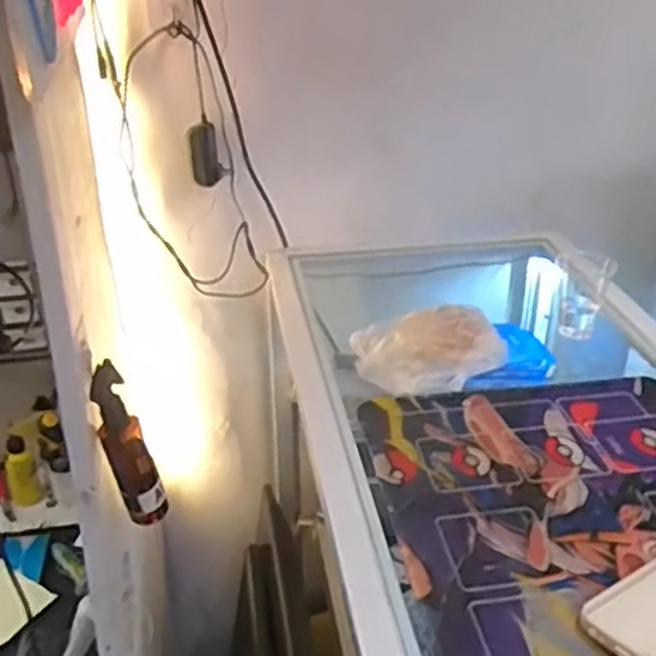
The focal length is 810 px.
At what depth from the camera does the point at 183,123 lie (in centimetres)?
97.3

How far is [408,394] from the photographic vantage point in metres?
0.75

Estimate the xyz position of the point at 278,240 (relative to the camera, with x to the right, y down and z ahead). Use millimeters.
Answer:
(-64, -114, 1052)

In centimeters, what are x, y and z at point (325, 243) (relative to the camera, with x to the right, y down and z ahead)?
(-0.4, -11.3, 108.2)

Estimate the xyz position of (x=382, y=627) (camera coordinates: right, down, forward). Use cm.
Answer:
(3.5, 19.2, 51.3)

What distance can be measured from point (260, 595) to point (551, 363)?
20.03 inches

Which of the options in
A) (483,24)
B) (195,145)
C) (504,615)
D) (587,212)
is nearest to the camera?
(504,615)

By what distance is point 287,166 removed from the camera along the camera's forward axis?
103.2 cm

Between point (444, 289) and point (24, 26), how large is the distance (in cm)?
76.5

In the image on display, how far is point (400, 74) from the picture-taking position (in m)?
1.06

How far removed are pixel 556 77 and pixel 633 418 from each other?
60.1cm

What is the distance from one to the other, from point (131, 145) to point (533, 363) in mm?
580

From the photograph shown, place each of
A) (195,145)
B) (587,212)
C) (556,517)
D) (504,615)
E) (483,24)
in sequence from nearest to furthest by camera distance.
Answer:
(504,615), (556,517), (195,145), (483,24), (587,212)

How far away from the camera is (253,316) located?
1088mm

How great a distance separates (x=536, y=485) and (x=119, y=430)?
35.5 cm

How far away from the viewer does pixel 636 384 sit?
30.18 inches

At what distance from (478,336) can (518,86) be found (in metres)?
0.49

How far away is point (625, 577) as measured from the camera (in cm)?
54.3

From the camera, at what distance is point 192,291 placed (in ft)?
3.43

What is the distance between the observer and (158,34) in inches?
37.05

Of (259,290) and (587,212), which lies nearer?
(259,290)

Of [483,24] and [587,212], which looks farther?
[587,212]

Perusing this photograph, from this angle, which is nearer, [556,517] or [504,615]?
[504,615]
